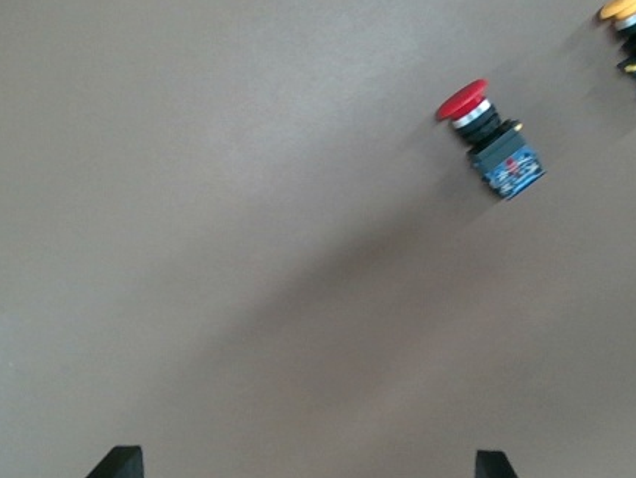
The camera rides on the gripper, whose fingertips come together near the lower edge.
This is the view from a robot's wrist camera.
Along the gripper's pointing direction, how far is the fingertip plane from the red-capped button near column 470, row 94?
roughly 227 millimeters
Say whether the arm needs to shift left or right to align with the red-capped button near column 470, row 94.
right
